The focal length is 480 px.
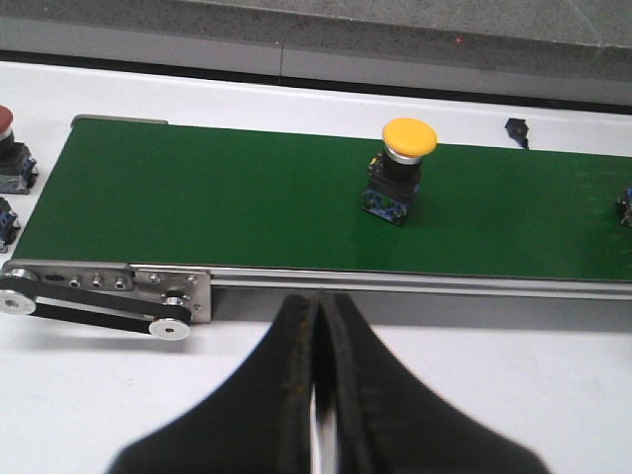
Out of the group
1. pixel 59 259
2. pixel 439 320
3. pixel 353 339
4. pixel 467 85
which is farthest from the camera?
pixel 467 85

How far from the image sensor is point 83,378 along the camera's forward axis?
1.100 ft

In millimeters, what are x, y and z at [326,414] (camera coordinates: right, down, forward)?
(2, 38, 92)

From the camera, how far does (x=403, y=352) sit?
15.01 inches

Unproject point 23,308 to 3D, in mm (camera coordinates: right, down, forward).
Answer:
(-185, 59, 307)

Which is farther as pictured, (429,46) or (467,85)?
(467,85)

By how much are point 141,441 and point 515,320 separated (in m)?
0.41

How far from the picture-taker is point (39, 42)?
1.832 ft

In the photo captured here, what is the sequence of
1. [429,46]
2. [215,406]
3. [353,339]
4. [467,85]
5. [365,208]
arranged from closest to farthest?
[215,406]
[353,339]
[365,208]
[429,46]
[467,85]

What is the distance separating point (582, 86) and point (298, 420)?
2.205 ft

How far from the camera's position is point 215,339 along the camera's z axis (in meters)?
0.37

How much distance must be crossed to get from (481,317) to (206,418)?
382mm

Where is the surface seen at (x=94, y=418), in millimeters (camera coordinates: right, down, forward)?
(-145, 133, 319)

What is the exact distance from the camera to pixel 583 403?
0.37 metres

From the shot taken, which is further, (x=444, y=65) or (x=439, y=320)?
(x=444, y=65)

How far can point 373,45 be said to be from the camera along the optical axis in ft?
1.84

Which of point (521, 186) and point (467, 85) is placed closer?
point (521, 186)

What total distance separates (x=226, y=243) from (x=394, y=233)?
0.12 m

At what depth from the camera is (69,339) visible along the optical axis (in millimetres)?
353

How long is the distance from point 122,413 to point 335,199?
21.1 centimetres

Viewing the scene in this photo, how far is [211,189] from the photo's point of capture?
14.79 inches

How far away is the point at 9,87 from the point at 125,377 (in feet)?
1.24

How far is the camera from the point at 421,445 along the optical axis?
60 mm
